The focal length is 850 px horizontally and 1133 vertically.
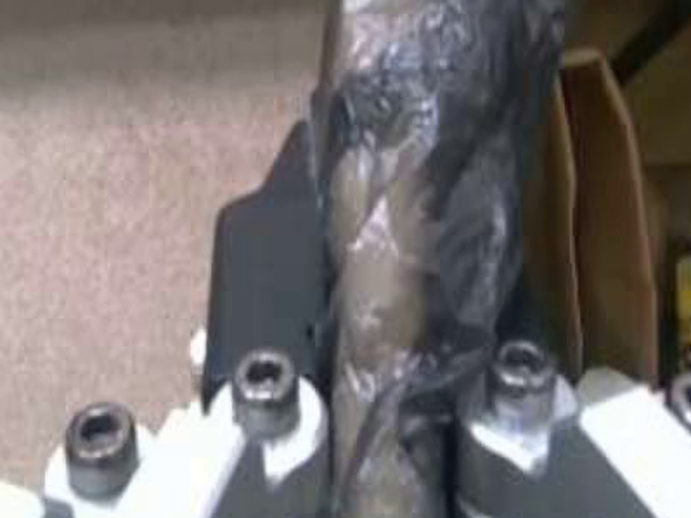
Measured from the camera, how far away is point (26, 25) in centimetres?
70.5

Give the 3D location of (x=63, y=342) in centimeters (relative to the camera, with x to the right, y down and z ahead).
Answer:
(-19.9, 4.3, 58.7)

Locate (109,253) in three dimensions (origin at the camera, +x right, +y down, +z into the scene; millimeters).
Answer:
(-173, -3, 611)

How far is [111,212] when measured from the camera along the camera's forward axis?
2.055ft

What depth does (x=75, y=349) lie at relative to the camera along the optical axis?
586mm

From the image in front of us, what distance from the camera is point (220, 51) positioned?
2.224 feet

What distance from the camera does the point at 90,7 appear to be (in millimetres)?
706

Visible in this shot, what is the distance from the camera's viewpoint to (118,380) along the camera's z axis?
575 mm

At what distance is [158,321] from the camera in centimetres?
59.0

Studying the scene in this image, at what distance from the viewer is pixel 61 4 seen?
71.0cm

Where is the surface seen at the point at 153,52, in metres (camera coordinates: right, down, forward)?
(-0.160, -0.128, 0.681)

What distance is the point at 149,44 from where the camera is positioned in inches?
26.96
